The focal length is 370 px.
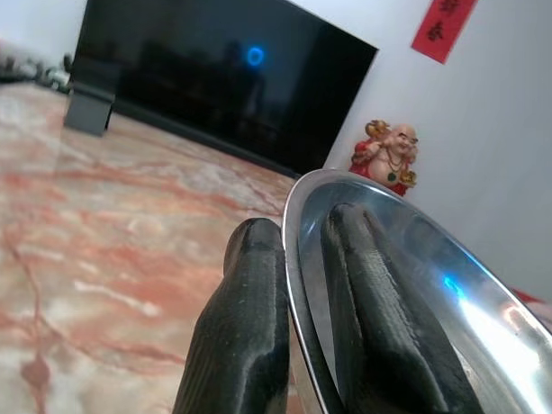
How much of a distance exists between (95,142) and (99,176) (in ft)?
0.510

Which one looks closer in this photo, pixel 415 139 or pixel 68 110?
pixel 68 110

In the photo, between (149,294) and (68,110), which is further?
(68,110)

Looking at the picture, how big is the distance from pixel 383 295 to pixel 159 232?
41.2 centimetres

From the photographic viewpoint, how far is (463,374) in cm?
5.7

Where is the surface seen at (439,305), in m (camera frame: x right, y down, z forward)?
(0.093, 0.056, 0.204)

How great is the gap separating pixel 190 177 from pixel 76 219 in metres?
0.289

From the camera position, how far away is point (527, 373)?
0.600ft

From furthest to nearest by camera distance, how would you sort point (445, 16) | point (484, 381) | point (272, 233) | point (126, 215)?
point (445, 16), point (126, 215), point (484, 381), point (272, 233)

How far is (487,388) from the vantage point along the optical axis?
0.577ft

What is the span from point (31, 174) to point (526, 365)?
1.706 feet

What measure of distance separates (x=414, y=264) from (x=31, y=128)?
630mm

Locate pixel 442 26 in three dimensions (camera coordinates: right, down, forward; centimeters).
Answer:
(67.5, -73.1, 147.1)

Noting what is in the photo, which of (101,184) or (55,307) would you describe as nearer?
(55,307)

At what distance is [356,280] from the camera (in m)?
0.067

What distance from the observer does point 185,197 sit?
1.891 ft

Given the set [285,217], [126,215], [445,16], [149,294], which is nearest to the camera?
[285,217]

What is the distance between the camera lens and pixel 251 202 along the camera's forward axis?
2.236 ft

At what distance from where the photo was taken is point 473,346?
0.193m

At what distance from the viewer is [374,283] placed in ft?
0.213

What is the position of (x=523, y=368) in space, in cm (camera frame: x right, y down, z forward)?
(12.7, 8.3, 18.5)

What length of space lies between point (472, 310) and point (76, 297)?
0.287 metres

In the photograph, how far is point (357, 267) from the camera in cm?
7.0
